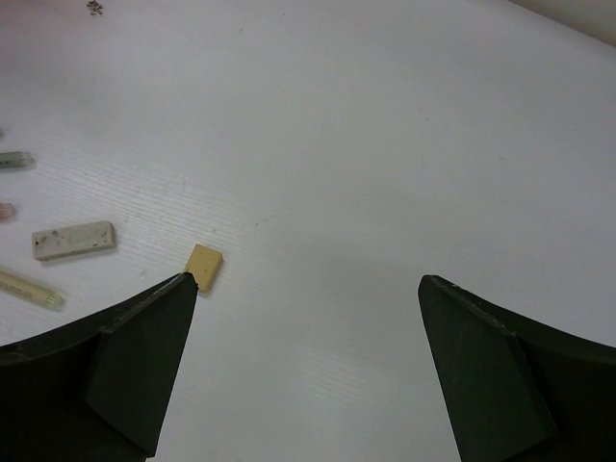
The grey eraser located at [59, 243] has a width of 22 millimeters.
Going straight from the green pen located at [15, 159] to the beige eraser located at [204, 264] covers 171 millimeters.
